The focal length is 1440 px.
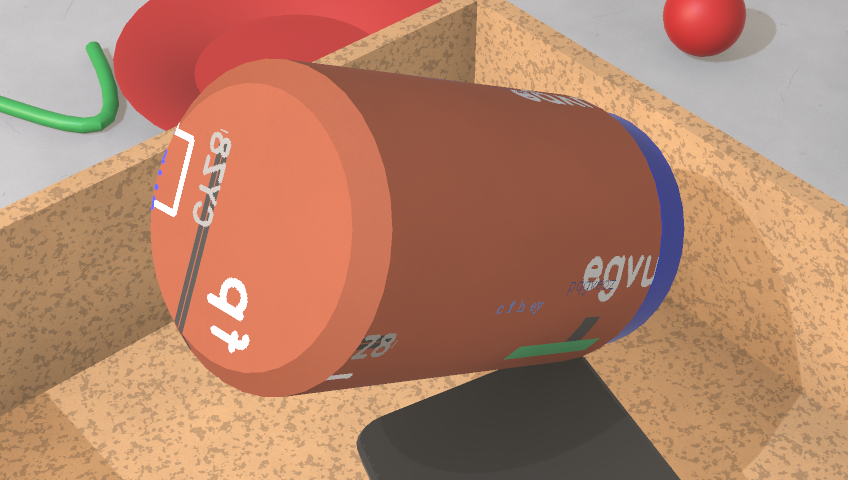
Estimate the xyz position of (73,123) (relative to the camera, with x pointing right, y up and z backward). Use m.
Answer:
(-0.140, 0.047, -0.578)

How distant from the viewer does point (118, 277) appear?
47.0 centimetres

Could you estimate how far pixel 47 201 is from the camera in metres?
0.435

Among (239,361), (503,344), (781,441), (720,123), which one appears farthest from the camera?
(720,123)

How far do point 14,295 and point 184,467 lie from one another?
7.5 cm

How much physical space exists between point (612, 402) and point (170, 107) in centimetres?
25.3

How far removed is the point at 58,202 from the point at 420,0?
0.242 meters

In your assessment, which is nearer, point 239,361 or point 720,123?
point 239,361

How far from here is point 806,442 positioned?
460 mm

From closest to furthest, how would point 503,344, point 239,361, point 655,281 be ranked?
1. point 239,361
2. point 503,344
3. point 655,281

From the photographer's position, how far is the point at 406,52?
1.666ft

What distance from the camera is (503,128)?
1.154 feet

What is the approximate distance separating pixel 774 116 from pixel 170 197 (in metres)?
0.325

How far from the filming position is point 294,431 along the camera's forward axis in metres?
0.463

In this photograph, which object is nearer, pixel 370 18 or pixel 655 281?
pixel 655 281

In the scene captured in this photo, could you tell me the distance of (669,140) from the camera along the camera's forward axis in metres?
0.472

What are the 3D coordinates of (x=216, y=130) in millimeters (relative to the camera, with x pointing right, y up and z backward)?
(-48, 25, -333)

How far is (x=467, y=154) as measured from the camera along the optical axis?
13.13 inches

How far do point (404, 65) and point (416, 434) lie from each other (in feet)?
0.509

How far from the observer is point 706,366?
1.589 feet

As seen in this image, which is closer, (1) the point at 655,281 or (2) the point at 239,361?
(2) the point at 239,361

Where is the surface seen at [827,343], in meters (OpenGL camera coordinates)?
(0.128, -0.033, -0.457)

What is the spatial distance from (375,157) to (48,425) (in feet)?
0.674
